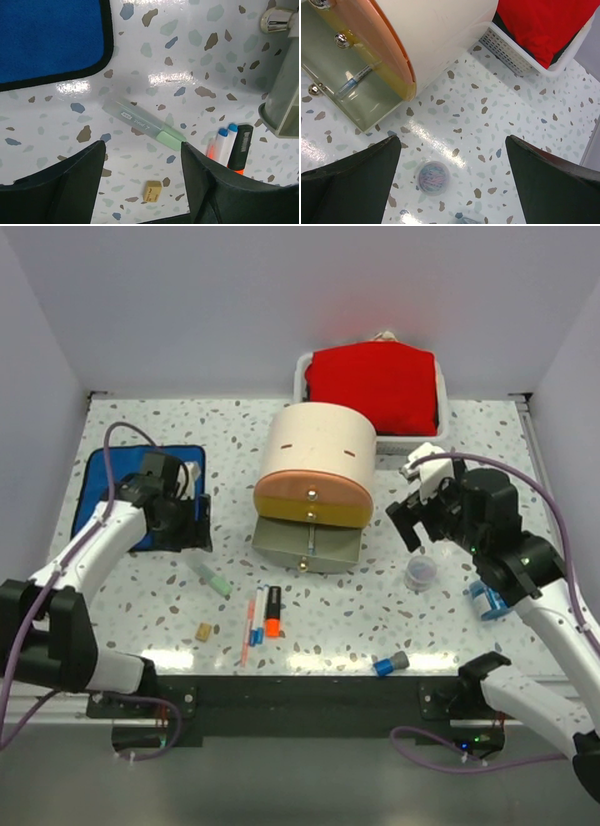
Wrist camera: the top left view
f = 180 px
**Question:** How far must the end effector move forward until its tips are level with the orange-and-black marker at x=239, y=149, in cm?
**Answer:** 5.6 centimetres

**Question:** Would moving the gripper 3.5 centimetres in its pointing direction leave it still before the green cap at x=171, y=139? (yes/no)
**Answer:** yes

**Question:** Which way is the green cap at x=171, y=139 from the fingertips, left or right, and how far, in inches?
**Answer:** right by 1.3 inches

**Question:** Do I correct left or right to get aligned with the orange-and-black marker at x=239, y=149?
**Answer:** right

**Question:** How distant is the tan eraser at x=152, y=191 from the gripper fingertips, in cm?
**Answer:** 15.4 centimetres

